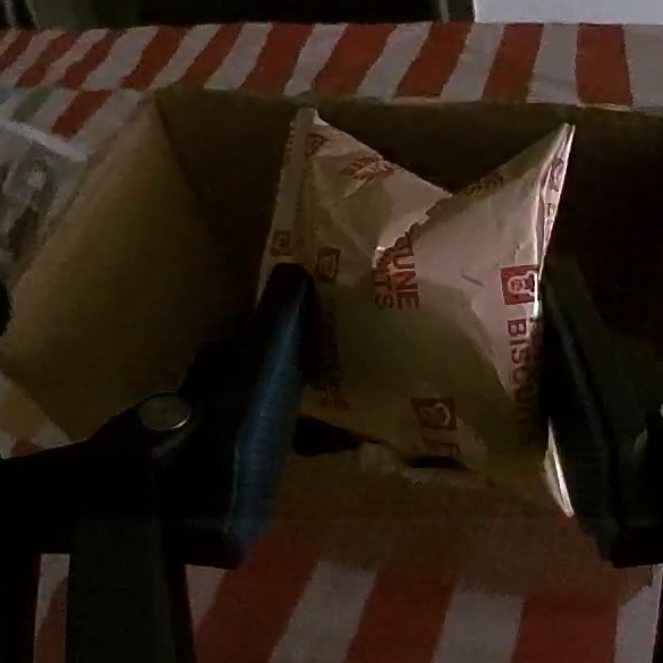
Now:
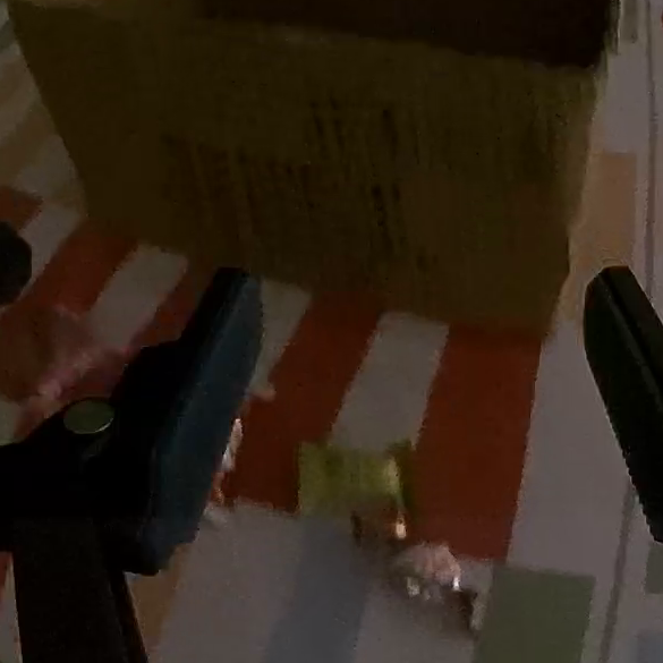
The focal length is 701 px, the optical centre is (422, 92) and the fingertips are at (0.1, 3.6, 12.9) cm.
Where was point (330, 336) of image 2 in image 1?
[399, 618]
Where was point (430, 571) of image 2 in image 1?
out of view
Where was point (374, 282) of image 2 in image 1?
[439, 560]
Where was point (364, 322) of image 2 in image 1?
[434, 601]
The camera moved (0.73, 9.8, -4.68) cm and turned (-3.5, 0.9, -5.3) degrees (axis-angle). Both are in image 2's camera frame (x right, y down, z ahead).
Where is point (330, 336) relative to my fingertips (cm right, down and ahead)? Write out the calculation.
Same point in image 1: (399, 618)
Lens distortion: too large to triangulate
Estimated depth ≈ 29.4 cm
Right of the camera ≈ -4.1 cm
Down from the camera ≈ 10.7 cm
Offset = (right, down, depth) − fingertips = (-4.1, 10.7, 29.4) − (0.1, 3.6, 12.9) = (-4.2, 7.1, 16.5) cm
Would closing now pinch that exact spot? no
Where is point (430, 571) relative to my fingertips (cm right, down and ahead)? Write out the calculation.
Same point in image 1: out of view, so can't triangulate
Estimated depth ≈ 20.0 cm
Right of the camera ≈ 0.3 cm
Down from the camera ≈ 16.5 cm
Offset = (right, down, depth) − fingertips = (0.3, 16.5, 20.0) − (0.1, 3.6, 12.9) = (0.2, 12.9, 7.1) cm
Would closing now pinch that exact spot? no
